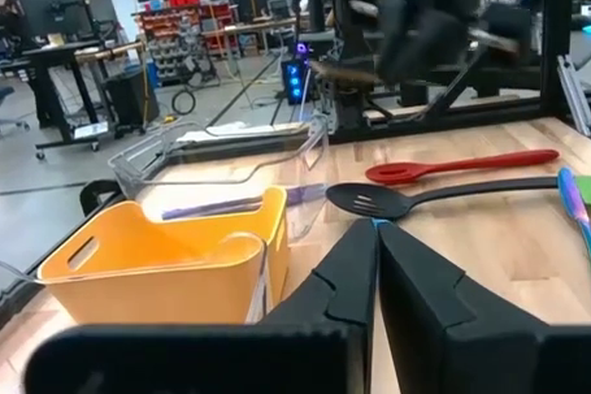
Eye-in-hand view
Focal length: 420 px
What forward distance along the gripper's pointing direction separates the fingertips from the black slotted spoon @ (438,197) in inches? Close to 13.9 inches.
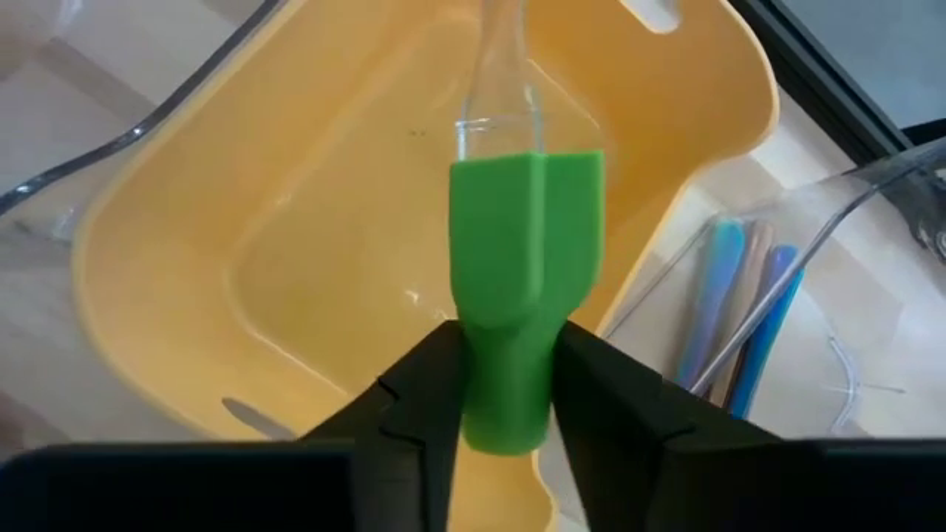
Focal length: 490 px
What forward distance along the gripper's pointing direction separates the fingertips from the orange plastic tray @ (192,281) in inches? Close to 2.2 inches.
